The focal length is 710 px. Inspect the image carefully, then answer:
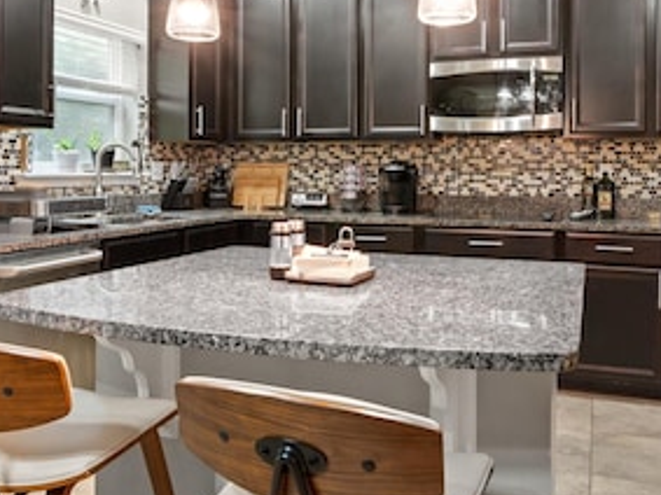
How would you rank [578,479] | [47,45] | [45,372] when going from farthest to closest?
[47,45], [578,479], [45,372]

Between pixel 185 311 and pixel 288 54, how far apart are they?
3.50 metres

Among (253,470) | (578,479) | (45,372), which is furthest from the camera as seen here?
(578,479)

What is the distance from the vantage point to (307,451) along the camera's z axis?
3.16 feet

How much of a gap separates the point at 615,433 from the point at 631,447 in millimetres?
168

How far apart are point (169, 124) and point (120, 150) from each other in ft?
1.26

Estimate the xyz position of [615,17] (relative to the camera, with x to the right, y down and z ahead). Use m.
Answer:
(1.64, -1.32, 3.88)

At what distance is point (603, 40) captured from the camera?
392 cm

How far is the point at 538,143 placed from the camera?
14.6ft

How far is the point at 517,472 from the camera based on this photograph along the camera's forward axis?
1474 millimetres

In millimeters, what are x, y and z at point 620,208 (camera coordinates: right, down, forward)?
(1786, -245, 4293)

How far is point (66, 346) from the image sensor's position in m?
3.36

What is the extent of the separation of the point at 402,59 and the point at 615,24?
4.21 feet

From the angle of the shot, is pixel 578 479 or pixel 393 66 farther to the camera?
pixel 393 66

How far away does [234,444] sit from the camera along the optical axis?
3.35 feet

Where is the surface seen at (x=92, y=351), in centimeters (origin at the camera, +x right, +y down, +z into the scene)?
(-112, 48, 353)

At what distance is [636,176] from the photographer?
4.25m

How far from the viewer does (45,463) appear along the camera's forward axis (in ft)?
4.65

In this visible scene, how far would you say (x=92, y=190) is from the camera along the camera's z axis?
4.27 m

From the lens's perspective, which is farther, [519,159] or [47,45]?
[519,159]

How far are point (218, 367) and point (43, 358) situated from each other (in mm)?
591

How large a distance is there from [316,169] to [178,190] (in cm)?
97

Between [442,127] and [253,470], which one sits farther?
[442,127]
